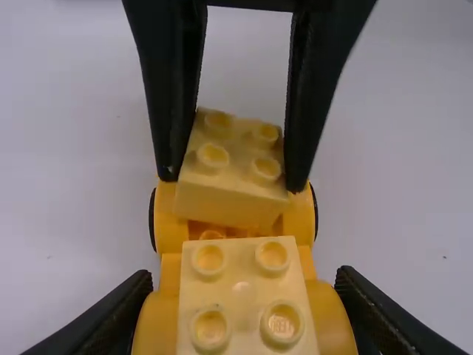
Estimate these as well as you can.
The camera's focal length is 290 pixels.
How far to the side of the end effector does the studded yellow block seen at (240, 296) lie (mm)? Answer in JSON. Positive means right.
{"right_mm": -1}
